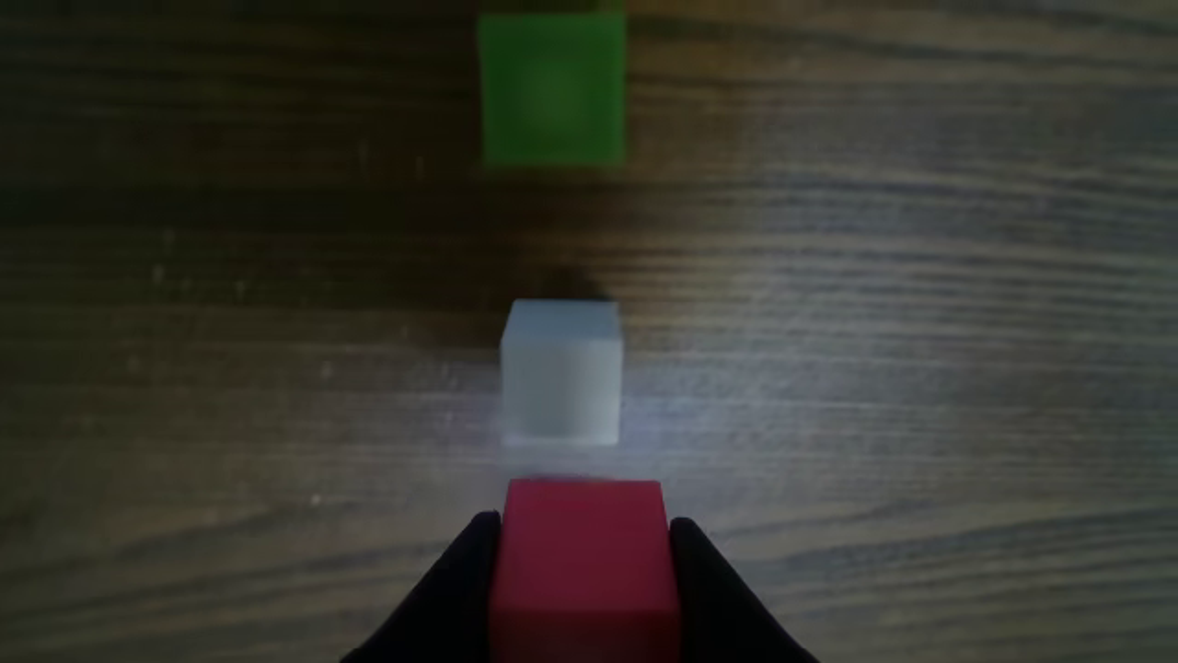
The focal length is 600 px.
Operator: Would you mind estimating how wide the white cube seen at [565, 371] is in mm? Roughly is fine. Tell me briefly.
Robot: 27 millimeters
Operator: Camera-wise, the white cube seen at [565, 371] or the red cube seen at [584, 560], which is closer? Tell me briefly.
Robot: The closer one is the red cube.
Operator: The white cube seen at [565, 371] and the green cube seen at [549, 85]: distance in mm? Roughly is fine. Tell me briefly.
Robot: Roughly 60 millimeters.
